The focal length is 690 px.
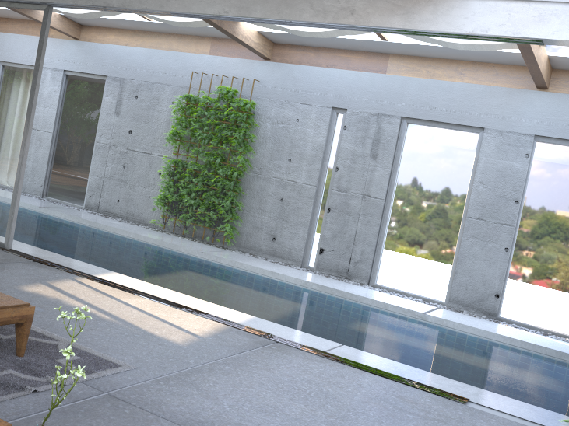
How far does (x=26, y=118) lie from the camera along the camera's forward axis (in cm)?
753

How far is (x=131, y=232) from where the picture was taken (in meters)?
10.8

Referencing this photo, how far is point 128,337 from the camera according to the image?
520 centimetres

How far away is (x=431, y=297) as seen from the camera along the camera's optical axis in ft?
31.8

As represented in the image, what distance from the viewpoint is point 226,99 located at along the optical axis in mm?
11013

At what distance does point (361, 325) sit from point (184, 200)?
4564 mm

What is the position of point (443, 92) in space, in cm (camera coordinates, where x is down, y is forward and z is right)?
(-167, 961, 220)

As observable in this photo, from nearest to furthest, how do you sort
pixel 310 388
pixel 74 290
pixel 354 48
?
pixel 310 388 → pixel 74 290 → pixel 354 48

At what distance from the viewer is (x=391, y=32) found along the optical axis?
5.64 meters

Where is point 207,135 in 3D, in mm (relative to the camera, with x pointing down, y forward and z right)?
(-1238, 10979, -1232)

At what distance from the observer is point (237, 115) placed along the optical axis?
10.8m

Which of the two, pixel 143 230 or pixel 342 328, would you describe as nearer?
pixel 342 328

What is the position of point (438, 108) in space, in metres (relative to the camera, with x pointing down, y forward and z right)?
(-1.46, 9.63, 2.14)

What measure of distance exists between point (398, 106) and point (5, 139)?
530 cm

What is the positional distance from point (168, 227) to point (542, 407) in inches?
289

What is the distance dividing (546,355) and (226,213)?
519 cm

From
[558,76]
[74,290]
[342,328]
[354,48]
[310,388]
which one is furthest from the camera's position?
[354,48]

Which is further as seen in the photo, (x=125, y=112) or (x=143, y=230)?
(x=125, y=112)

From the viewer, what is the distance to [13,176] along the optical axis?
761cm

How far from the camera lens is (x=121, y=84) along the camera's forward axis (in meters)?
12.3

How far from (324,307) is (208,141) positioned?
4070mm

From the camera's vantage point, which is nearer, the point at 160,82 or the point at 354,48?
the point at 354,48

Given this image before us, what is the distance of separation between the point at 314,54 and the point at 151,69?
3083 mm
